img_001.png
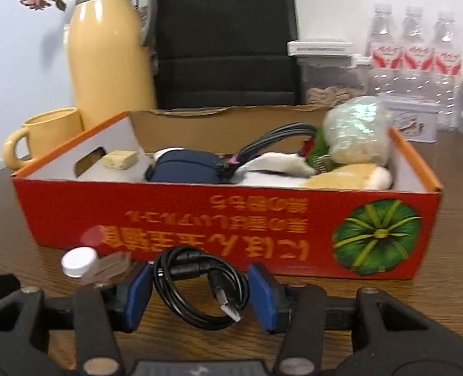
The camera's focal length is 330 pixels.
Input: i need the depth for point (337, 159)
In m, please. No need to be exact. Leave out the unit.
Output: 0.27
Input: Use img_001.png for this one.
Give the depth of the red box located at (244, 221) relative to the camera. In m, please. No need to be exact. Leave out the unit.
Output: 0.21
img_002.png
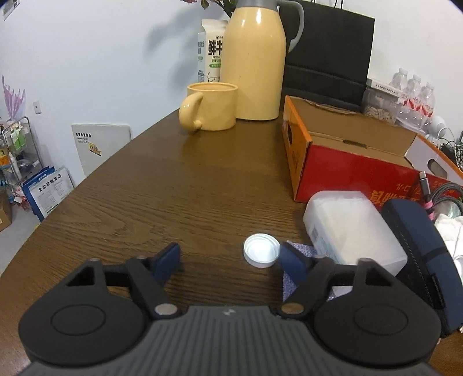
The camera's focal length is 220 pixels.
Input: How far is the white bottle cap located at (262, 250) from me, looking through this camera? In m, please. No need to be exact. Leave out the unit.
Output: 0.17
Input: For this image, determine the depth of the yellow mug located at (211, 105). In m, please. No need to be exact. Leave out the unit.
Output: 0.35
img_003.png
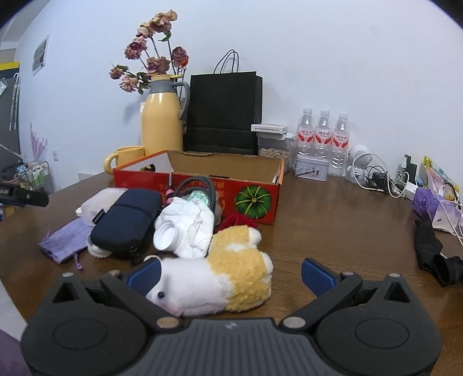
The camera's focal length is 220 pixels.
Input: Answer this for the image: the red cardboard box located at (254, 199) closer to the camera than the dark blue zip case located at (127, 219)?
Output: no
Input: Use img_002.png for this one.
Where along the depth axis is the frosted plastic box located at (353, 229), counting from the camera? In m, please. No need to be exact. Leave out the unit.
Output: 0.14
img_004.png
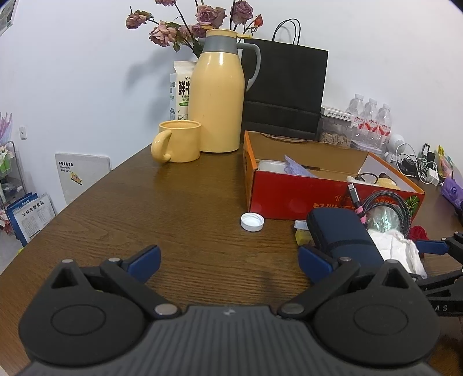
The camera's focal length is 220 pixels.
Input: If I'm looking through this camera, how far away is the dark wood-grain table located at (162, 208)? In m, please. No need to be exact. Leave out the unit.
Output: 0.30
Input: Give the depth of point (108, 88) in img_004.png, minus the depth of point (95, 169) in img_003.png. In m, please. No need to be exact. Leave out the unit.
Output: -0.42
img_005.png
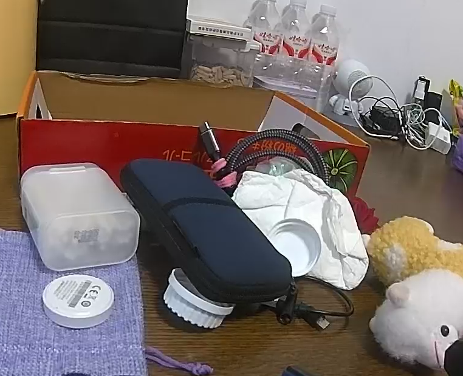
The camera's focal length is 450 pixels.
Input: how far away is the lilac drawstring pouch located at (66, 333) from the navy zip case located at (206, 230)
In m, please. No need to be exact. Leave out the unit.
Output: 0.10
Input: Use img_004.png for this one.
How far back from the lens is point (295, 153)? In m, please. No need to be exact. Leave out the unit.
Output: 0.48
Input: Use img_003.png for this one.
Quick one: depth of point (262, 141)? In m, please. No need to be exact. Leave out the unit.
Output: 0.66
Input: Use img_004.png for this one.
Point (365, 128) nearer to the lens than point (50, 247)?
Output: no
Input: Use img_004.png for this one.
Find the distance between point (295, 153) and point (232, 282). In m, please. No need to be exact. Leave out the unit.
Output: 0.36
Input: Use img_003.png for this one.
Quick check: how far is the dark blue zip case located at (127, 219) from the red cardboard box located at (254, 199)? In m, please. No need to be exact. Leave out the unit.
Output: 0.19
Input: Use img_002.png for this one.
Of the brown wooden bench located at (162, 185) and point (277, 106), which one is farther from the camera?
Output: point (277, 106)
